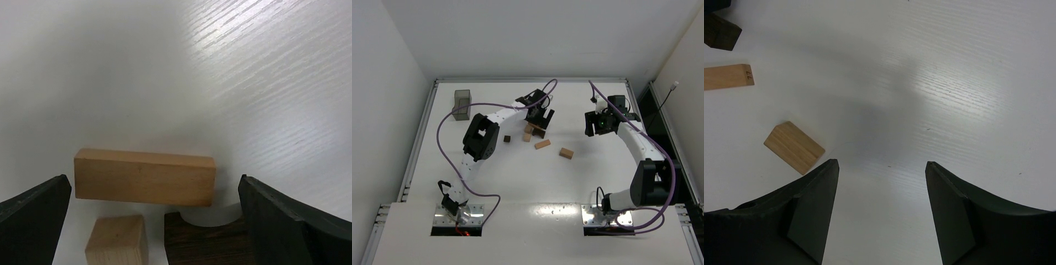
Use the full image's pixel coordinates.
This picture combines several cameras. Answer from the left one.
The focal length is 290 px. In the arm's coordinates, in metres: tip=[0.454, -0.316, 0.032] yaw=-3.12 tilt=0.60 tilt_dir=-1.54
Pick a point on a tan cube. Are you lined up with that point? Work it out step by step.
Tan cube: at (118, 251)
Spot straight below the gripper: (152, 179)
Error right in the picture ≈ -0.018 m
Error up in the picture ≈ -0.035 m
Picture right, in the arm's axes = (cos(yaw), sin(yaw)) = (cos(-3.12), sin(-3.12)) = (-1.000, -0.022)
Picture up, in the arm's axes = (-sin(yaw), cos(yaw)) = (0.022, -1.000)
Move = error right * picture right + error up * picture up = -0.018 * (-1.000, -0.022) + (-0.035) * (0.022, -1.000) = (0.017, 0.035) m
New position = tip + move = (0.454, -0.316) + (0.017, 0.035) = (0.471, -0.281) m
Length of the move = sqrt(0.017^2 + 0.035^2) = 0.039 m
Lined up (within 0.02 m)? 0.039 >= 0.02, so no
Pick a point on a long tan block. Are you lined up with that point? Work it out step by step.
Long tan block: at (144, 177)
Spot straight below the gripper: (152, 179)
Error right in the picture ≈ -0.004 m
Error up in the picture ≈ 0.002 m
Picture right, in the arm's axes = (cos(yaw), sin(yaw)) = (cos(-3.12), sin(-3.12)) = (-1.000, -0.022)
Picture up, in the arm's axes = (-sin(yaw), cos(yaw)) = (0.022, -1.000)
Move = error right * picture right + error up * picture up = -0.004 * (-1.000, -0.022) + 0.002 * (0.022, -1.000) = (0.004, -0.002) m
New position = tip + move = (0.454, -0.316) + (0.004, -0.002) = (0.458, -0.318) m
Length of the move = sqrt(0.004^2 + (-0.002)^2) = 0.004 m
Lined up (within 0.02 m)? 0.004 < 0.02, so yes
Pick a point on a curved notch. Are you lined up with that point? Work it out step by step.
Curved notch: at (210, 246)
Spot straight below the gripper: (152, 179)
Error right in the picture ≈ 0.030 m
Error up in the picture ≈ -0.033 m
Picture right, in the arm's axes = (cos(yaw), sin(yaw)) = (cos(-3.12), sin(-3.12)) = (-1.000, -0.022)
Picture up, in the arm's axes = (-sin(yaw), cos(yaw)) = (0.022, -1.000)
Move = error right * picture right + error up * picture up = 0.030 * (-1.000, -0.022) + (-0.033) * (0.022, -1.000) = (-0.031, 0.032) m
New position = tip + move = (0.454, -0.316) + (-0.031, 0.032) = (0.423, -0.284) m
Length of the move = sqrt((-0.031)^2 + 0.032^2) = 0.045 m
Lined up (within 0.02 m)? 0.045 >= 0.02, so no
